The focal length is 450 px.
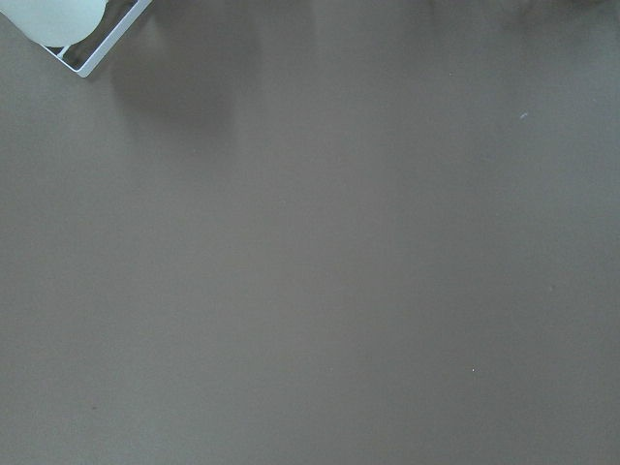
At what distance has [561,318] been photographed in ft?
1.40

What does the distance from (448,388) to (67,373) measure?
13.95 inches

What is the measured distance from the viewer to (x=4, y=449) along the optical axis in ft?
1.35

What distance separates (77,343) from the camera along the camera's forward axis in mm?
417

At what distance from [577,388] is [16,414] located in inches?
20.65

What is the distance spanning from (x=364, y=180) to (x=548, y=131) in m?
0.18

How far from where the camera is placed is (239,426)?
1.368ft

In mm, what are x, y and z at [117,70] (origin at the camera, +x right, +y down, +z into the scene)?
(-184, -157, 429)

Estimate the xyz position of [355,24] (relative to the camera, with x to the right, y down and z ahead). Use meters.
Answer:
(0.043, -0.204, 0.436)

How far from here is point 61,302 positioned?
418 mm

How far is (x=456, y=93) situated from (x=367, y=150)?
10.3 cm

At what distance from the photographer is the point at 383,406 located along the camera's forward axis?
1.380ft

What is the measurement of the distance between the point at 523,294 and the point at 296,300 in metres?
0.21

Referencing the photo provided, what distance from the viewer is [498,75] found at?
43.7 centimetres

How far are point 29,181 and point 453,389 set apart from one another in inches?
17.47

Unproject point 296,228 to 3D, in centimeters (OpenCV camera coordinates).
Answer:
(-1.3, -0.7, 42.6)

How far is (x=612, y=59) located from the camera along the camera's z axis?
0.44 m

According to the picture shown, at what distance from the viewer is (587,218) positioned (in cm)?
43.2
